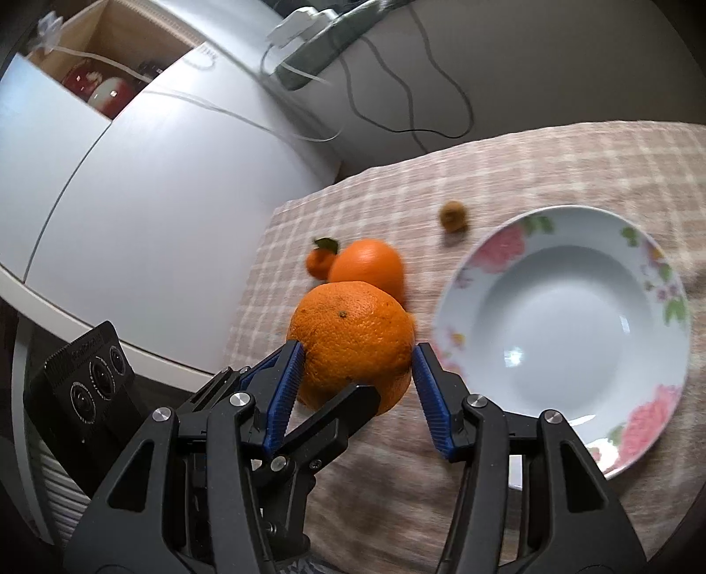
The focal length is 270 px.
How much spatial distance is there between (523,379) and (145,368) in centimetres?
49.6

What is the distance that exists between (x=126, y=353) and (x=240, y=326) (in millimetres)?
211

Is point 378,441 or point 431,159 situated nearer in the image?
point 378,441

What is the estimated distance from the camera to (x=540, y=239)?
15.8 centimetres

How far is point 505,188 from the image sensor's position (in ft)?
0.714

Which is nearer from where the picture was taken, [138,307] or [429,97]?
[138,307]

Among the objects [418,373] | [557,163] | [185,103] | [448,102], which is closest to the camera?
[418,373]

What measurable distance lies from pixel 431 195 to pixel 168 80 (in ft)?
1.840

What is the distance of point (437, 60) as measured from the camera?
372 mm

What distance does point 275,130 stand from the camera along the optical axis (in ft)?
1.811

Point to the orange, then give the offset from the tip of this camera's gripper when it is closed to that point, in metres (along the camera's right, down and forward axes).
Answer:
[351,342], offset (-0.003, -0.006, -0.003)

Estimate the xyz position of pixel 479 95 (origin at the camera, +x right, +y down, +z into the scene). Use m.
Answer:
(0.255, -0.375, 0.421)

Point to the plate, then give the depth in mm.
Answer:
[569,327], 136 mm

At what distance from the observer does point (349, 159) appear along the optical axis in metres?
0.700

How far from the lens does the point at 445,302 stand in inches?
6.97

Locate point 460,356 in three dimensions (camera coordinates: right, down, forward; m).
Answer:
(0.069, 0.050, 0.163)

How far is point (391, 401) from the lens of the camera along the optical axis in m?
0.132

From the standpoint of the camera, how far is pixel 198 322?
0.420 metres

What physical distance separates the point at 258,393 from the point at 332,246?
9.37 inches
